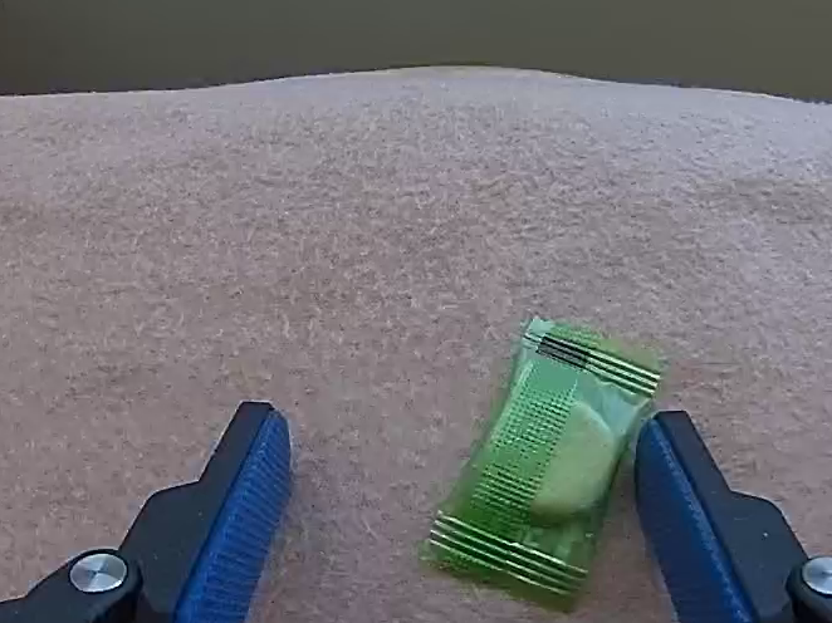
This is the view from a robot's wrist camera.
Prompt: Could you tell me the width of the green packet (metres)? Digits only.
Response: 0.022

Prompt: Quick one: depth of the green packet (metres)? Digits only.
Response: 0.118

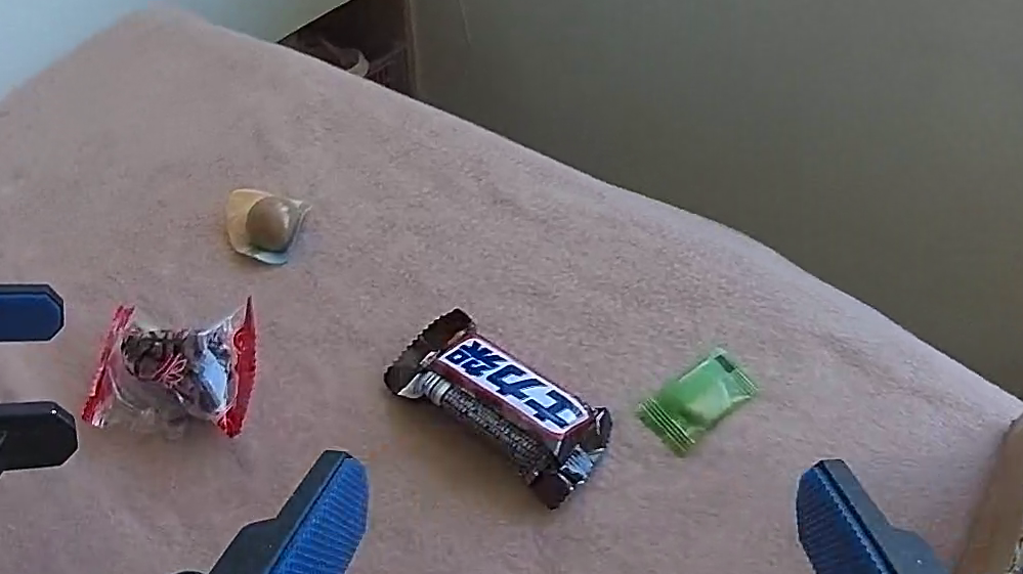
Prompt: Quick one: depth of the brown sweet (metres)? Digits only.
Response: 0.259

